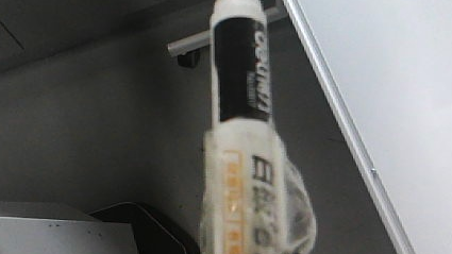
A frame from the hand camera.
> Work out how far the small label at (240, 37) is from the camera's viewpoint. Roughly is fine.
13 centimeters
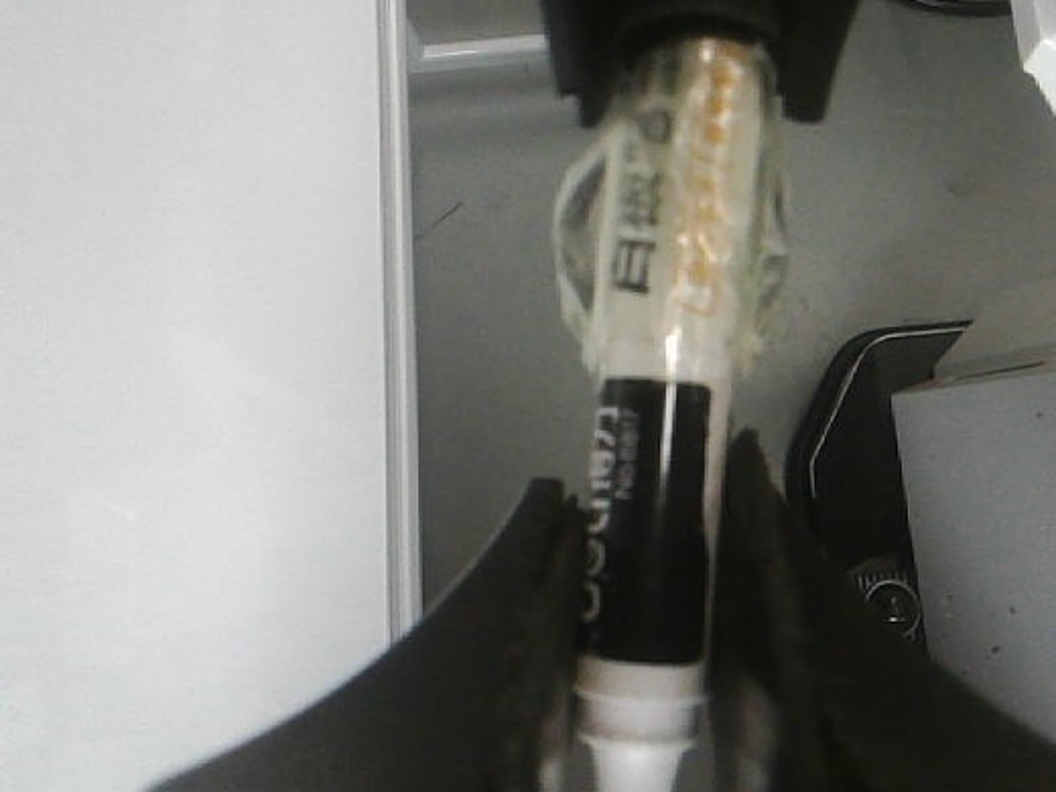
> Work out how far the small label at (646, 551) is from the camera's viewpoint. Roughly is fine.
11 centimeters
